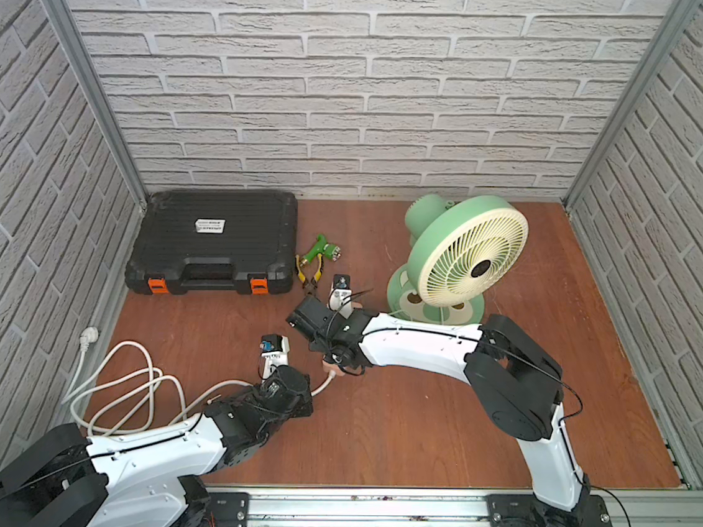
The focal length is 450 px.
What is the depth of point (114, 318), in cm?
101.5
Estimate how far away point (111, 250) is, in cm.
111.8
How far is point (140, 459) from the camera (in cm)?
49.6
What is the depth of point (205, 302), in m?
1.024
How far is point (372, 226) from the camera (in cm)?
117.3
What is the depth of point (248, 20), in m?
0.899
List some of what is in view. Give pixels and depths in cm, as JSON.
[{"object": "black plastic tool case", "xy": [192, 240], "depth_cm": 106.2}, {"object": "green spray nozzle", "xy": [321, 245], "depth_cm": 109.4}]
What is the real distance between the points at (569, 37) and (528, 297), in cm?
56.1
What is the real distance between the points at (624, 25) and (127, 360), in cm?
121.9
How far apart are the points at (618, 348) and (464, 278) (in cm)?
43.5
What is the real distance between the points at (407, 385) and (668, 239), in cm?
60.2
